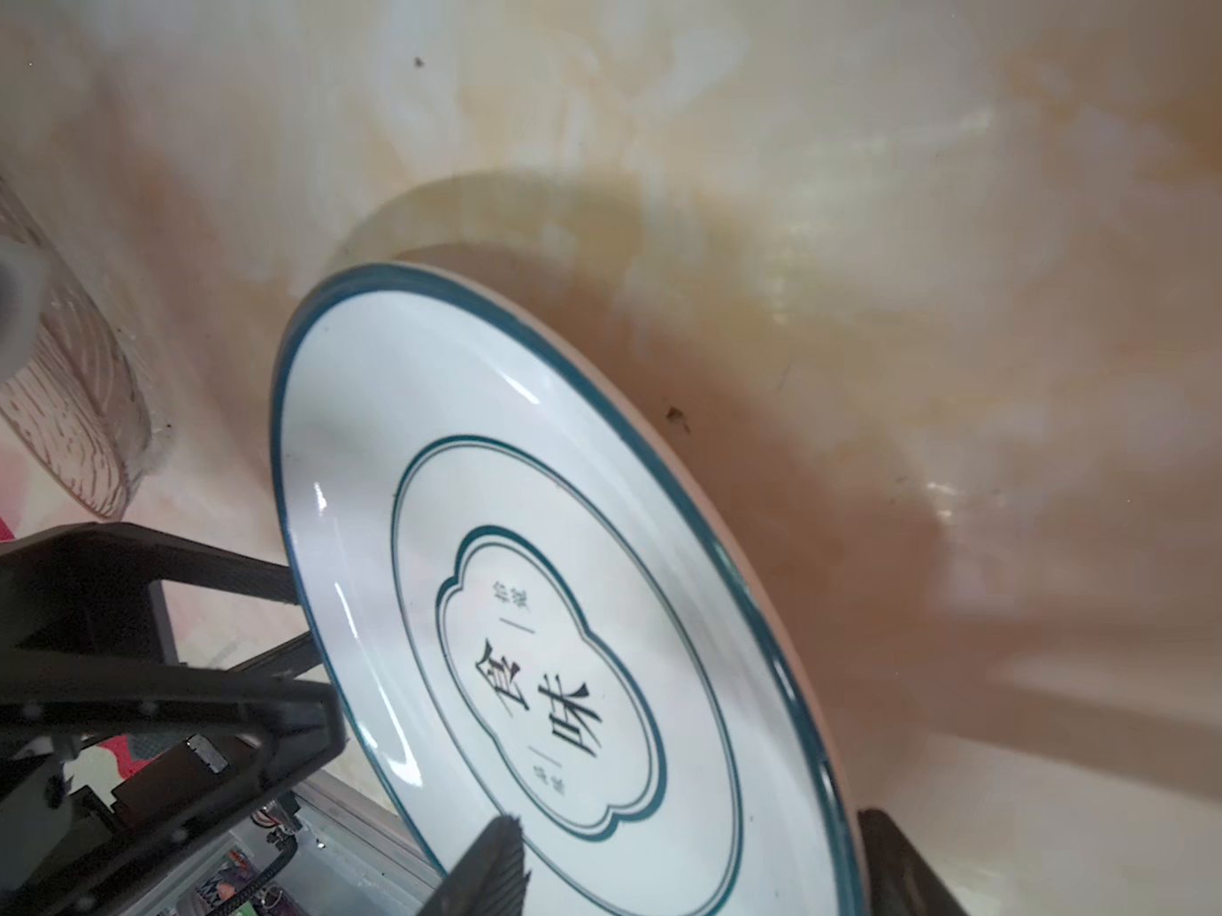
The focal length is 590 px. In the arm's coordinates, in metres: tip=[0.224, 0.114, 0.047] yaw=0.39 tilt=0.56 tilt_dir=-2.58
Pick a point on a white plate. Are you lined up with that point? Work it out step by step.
White plate: at (564, 665)
Going straight down, the gripper lands at: (717, 777)
Offset right in the image ≈ -0.042 m
Offset up in the image ≈ -0.004 m
Image right, in the arm's axes = (cos(yaw), sin(yaw)) = (cos(0.39), sin(0.39)) = (0.925, 0.380)
Image up, in the arm's axes = (-sin(yaw), cos(yaw)) = (-0.380, 0.925)
Move = offset right × image right + offset up × image up = -0.042 × (0.925, 0.380) + (-0.004) × (-0.380, 0.925) = (-0.037, -0.020) m
Goal = tip + move = (0.224, 0.114) + (-0.037, -0.020) = (0.187, 0.094) m
Length of the move = √((-0.037)² + (-0.020)²) = 0.042 m
Lined up (within 0.02 m)? 0.042 ≥ 0.02, so no
